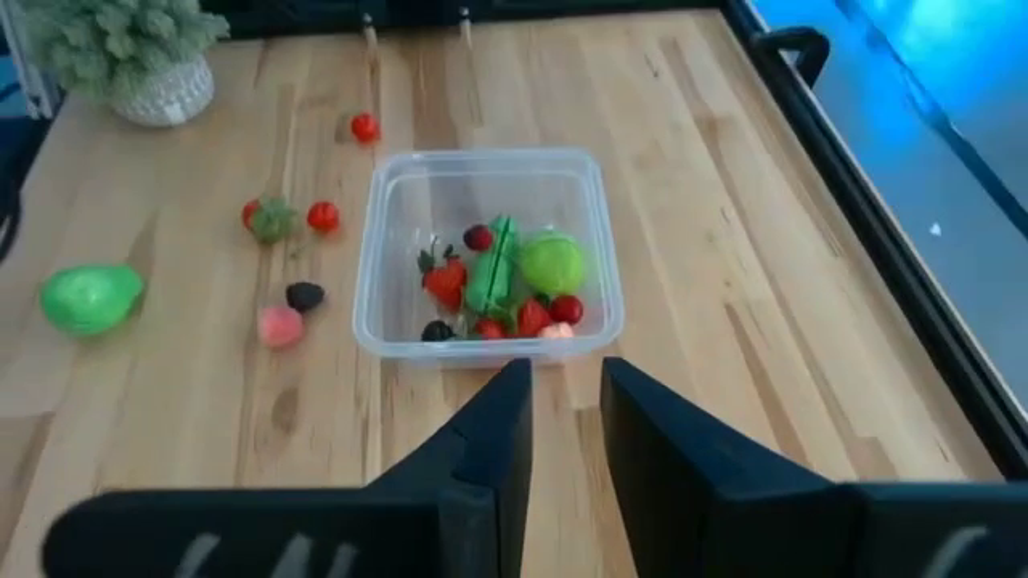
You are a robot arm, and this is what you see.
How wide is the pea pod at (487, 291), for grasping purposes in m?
I'd put it at 0.030 meters.
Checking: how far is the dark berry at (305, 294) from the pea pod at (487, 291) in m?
About 0.137 meters, straight-line.
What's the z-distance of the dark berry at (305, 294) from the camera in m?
Maybe 0.386 meters.
